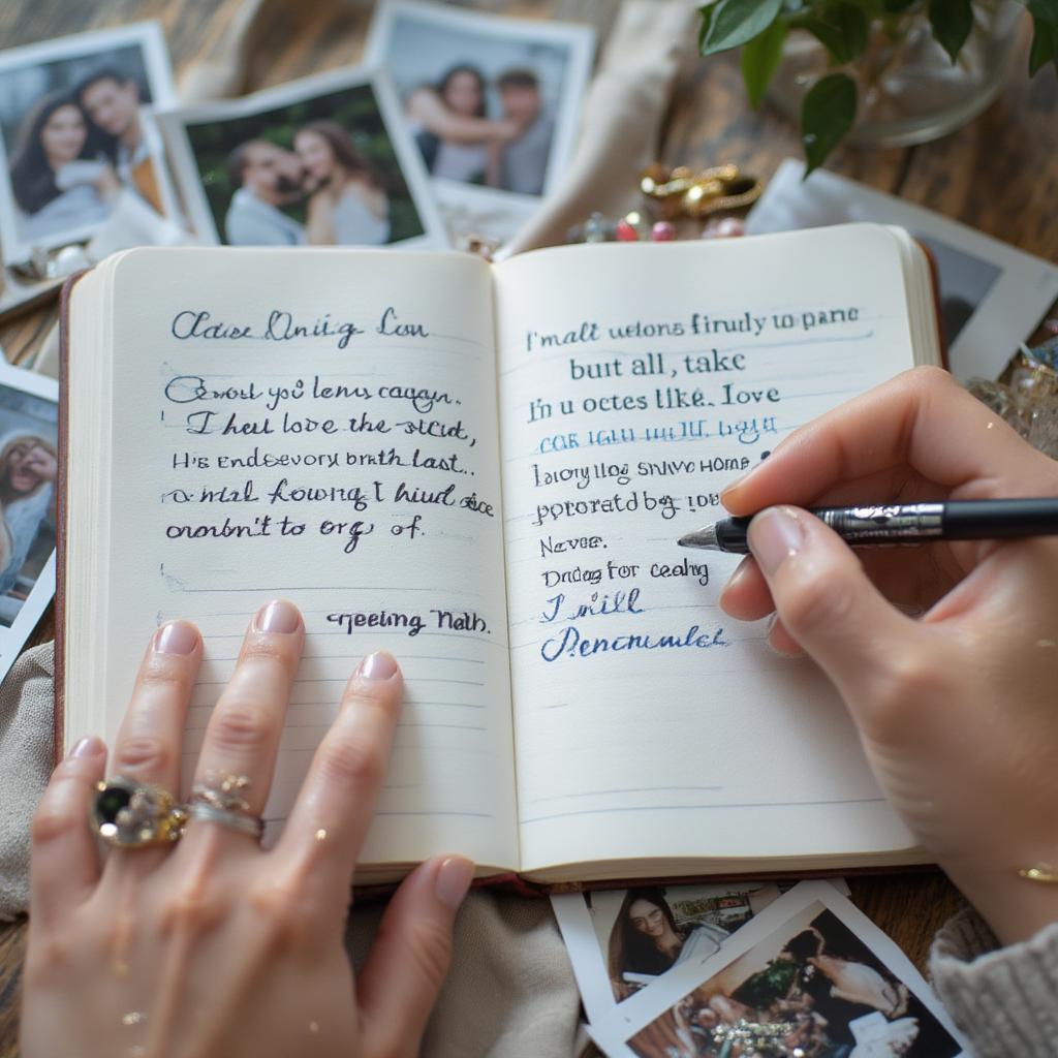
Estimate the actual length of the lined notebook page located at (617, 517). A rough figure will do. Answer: Looks like 174 millimetres.
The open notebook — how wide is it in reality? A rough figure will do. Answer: Roughly 233 millimetres.
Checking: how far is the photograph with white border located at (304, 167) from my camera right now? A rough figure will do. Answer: Roughly 568 millimetres from the viewpoint.
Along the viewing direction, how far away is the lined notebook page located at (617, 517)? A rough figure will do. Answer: 469 millimetres, roughly.
